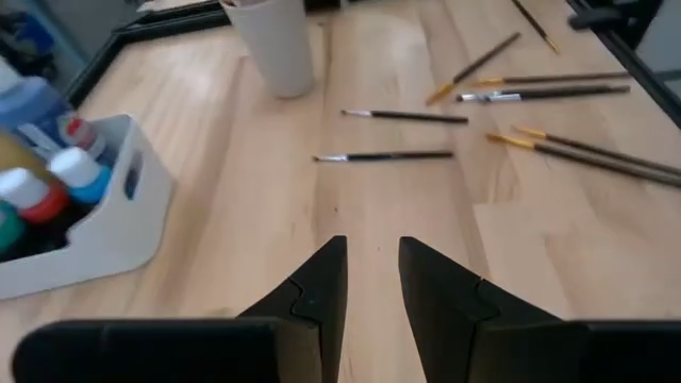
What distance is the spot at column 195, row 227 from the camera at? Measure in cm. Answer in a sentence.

Measured from the camera, the spot at column 195, row 227 is 33.5 cm away.

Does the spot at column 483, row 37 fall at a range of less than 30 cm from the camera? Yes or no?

no

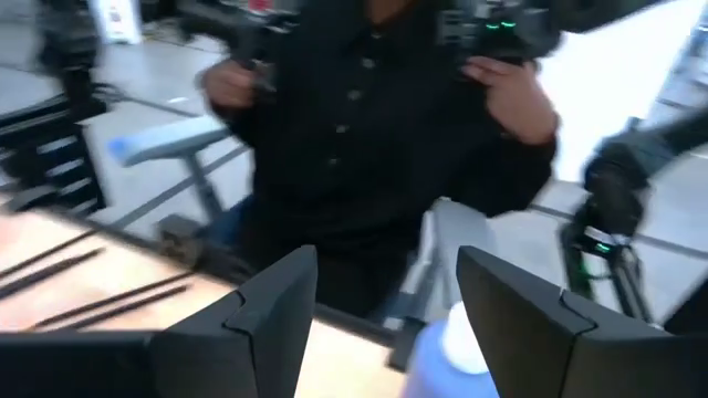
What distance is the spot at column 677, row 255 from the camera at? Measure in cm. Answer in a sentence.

Measured from the camera, the spot at column 677, row 255 is 192.5 cm away.

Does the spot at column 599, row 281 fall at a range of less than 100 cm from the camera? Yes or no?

yes

